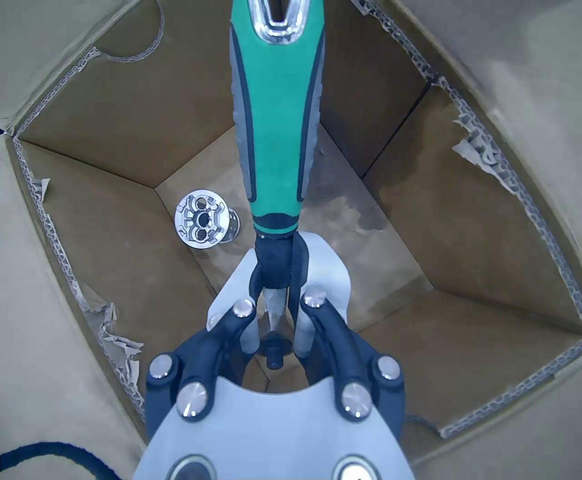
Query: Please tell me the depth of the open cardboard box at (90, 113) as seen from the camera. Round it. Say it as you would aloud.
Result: Sixteen centimetres.
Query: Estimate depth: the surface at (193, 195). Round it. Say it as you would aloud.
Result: Twenty-two centimetres.
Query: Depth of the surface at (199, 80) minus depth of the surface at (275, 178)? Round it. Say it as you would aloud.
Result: Twelve centimetres.
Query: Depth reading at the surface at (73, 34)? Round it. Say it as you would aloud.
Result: Twelve centimetres.
